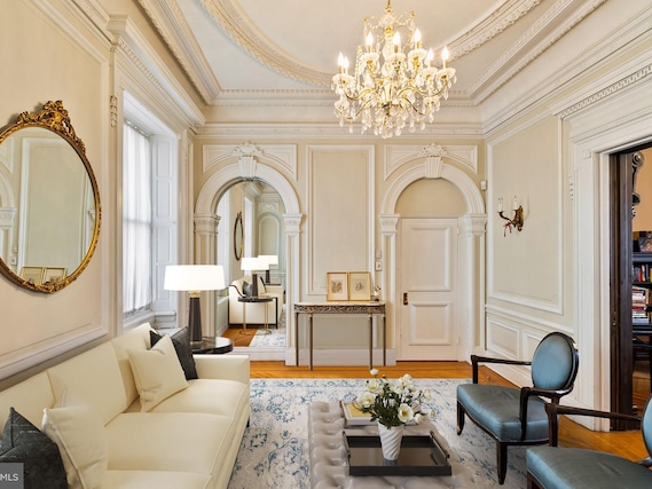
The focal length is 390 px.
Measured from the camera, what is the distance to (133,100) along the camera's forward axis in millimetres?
3069

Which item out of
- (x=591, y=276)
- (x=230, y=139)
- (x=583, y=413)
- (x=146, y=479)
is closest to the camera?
(x=146, y=479)

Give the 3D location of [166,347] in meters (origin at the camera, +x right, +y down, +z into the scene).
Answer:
(-1.07, 0.69, 2.56)

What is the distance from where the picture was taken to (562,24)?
3.19 m

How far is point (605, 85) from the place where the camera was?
9.79 feet

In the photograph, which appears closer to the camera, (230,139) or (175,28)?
(175,28)

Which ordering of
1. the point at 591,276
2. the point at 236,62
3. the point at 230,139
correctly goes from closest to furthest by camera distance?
the point at 591,276
the point at 236,62
the point at 230,139

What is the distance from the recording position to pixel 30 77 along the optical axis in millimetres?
1867

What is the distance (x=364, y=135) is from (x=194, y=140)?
218 centimetres

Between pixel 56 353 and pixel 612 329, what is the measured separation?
3.90 metres

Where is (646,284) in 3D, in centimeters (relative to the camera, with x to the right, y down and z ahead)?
(389, 49, 487)

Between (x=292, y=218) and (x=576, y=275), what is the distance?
3025 millimetres

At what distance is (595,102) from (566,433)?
2.62 metres

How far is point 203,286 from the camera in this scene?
322 centimetres

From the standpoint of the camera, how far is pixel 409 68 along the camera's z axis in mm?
2658

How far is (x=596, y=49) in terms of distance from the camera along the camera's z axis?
306 centimetres

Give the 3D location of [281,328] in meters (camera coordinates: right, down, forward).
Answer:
(-0.83, 1.53, 7.07)

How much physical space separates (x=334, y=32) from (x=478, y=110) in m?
2.36

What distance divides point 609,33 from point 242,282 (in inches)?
240

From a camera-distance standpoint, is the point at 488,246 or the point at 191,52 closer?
the point at 191,52

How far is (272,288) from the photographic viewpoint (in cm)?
740

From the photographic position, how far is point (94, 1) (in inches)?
91.1

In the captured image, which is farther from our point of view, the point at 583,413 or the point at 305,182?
the point at 305,182
